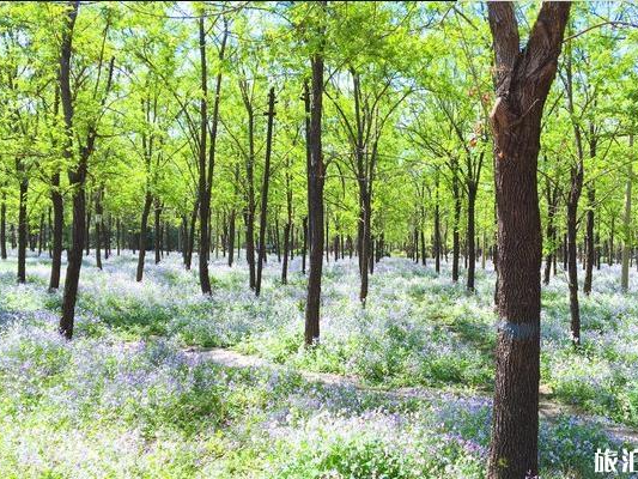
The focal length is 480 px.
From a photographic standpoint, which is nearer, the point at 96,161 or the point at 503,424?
the point at 503,424

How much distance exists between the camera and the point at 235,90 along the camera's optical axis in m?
23.1

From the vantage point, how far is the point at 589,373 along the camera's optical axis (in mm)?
11437

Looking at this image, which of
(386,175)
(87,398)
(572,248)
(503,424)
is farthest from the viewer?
(386,175)

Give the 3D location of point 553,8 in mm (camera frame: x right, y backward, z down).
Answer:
(2159, -4409, -2120)

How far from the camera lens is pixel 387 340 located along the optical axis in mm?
13465

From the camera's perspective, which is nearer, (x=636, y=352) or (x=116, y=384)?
(x=116, y=384)

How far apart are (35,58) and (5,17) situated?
153 centimetres

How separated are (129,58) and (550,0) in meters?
17.7

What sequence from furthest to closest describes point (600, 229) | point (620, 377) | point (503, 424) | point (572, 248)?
point (600, 229)
point (572, 248)
point (620, 377)
point (503, 424)

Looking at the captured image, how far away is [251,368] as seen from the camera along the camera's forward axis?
10.3m

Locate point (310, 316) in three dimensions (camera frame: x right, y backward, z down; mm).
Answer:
(-228, -13048, 2097)

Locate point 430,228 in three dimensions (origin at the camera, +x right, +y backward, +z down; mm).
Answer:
(14086, -60726, -1437)

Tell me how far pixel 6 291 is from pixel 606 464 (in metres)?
19.5

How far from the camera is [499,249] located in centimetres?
506

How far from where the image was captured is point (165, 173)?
25.2 metres

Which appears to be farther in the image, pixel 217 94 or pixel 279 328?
pixel 217 94

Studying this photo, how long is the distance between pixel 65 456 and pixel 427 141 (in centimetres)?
1892

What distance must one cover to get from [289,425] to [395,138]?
19443 mm

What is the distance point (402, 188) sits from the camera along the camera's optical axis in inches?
1719

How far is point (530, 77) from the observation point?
4496mm

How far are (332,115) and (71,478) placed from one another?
1994 cm

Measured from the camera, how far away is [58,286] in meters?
18.9
